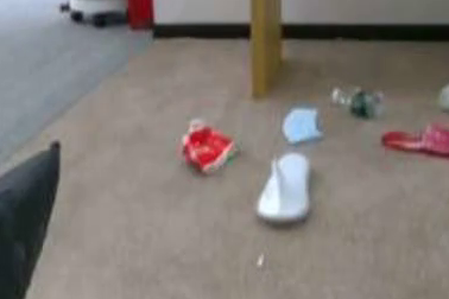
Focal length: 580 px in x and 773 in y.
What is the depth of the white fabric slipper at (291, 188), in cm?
118.6
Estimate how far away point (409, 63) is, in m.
1.930
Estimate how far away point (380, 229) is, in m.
1.087
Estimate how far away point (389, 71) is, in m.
1.870
